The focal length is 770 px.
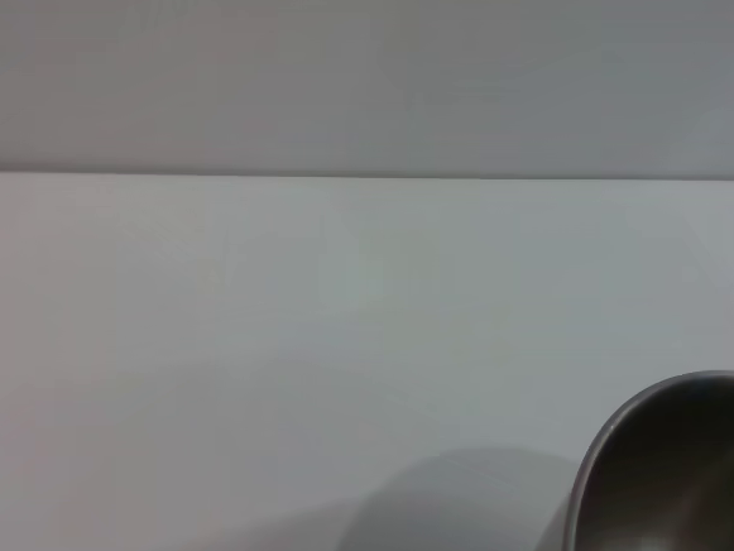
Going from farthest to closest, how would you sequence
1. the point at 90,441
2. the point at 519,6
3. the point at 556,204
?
the point at 556,204, the point at 519,6, the point at 90,441

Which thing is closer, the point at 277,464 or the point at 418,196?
the point at 277,464

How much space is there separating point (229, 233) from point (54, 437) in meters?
0.140

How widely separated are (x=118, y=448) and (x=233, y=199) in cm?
16.0

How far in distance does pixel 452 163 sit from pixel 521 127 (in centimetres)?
4.5

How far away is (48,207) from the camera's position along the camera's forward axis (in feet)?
1.142

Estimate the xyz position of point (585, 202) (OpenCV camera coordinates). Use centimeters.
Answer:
(14.3, -4.8, 50.9)

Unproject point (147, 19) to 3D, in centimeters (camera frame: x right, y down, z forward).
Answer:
(-9.3, -10.8, 32.7)

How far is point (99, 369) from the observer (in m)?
0.297

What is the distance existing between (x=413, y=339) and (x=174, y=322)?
11.3cm

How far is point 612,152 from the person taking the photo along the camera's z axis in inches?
19.72

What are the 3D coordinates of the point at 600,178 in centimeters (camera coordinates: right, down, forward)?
(16.1, -6.7, 53.8)

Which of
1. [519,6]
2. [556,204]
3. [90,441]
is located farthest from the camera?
[556,204]

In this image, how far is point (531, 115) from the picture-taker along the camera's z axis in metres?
0.454

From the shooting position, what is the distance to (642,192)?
0.533 meters

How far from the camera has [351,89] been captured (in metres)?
0.397

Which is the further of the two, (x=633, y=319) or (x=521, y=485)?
(x=633, y=319)

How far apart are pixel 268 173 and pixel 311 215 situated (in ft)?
0.119

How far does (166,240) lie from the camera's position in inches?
14.15

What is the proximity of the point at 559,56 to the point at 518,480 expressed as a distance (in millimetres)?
231

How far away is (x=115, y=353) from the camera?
1.000ft

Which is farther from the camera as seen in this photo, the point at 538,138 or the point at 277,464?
the point at 538,138

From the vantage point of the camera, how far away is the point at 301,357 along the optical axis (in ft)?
1.104
